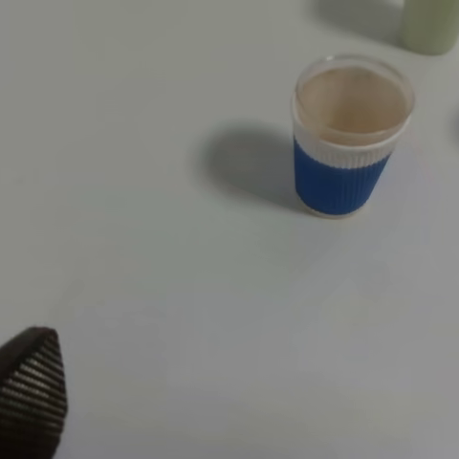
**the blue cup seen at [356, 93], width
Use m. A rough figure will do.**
Around 0.04 m across.

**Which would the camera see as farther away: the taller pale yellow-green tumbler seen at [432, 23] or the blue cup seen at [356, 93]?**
The taller pale yellow-green tumbler.

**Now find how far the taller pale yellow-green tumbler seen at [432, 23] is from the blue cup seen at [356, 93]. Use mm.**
Around 108 mm, point to point.

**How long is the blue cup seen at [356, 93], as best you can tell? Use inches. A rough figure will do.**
I'd guess 3 in.

